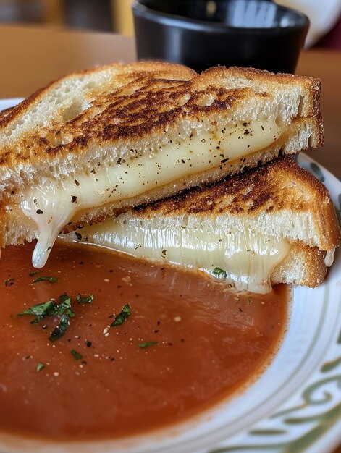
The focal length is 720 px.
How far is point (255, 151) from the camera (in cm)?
27.6
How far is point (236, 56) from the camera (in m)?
0.32
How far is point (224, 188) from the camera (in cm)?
27.5
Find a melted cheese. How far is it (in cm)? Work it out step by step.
Position in the image: (135, 177)
Edge pixels: (29, 216), (276, 125)
Size in the image = √((276 - 29)² + (216 - 125)²) = 263 px
True size ≈ 10.0 cm
Depth = focal length · true size / size in the image = 720 · 10.0 / 263 = 27.4 cm
